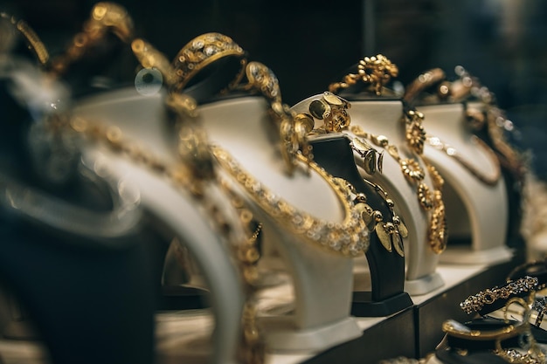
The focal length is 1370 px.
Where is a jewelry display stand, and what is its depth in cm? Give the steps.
Position in the image: (297, 254)
Opposite edges: (239, 99), (334, 345)
Apparent size = √((334 - 239)² + (345 - 99)²) = 264 px
True size ≈ 20.9 cm
Depth = focal length × true size / apparent size = 1370 × 20.9 / 264 = 108.5 cm
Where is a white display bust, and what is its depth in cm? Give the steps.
Position in the image: (396, 186)
Opposite edges: (364, 100), (432, 289)
Apparent size = √((432 - 364)² + (289 - 100)²) = 201 px
True size ≈ 19.6 cm
Depth = focal length × true size / apparent size = 1370 × 19.6 / 201 = 133.6 cm
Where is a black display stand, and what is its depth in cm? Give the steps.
Position in the image: (375, 254)
Opposite edges: (333, 133), (392, 313)
Apparent size = √((392 - 333)² + (313 - 133)²) = 189 px
True size ≈ 16.9 cm
Depth = focal length × true size / apparent size = 1370 × 16.9 / 189 = 122.5 cm
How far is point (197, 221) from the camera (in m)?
0.925
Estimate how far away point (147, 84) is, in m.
0.966
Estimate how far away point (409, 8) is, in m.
1.748
